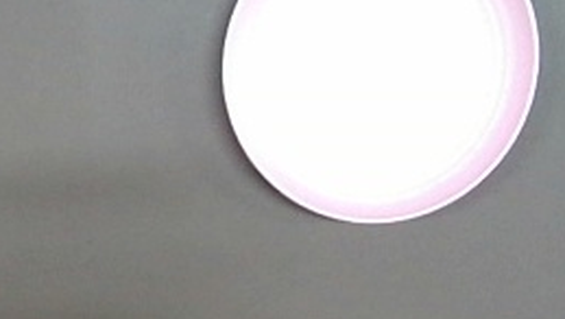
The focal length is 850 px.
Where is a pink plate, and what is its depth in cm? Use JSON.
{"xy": [378, 66], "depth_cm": 54.6}
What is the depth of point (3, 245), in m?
0.601
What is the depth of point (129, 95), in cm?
56.8
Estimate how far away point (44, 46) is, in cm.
56.4
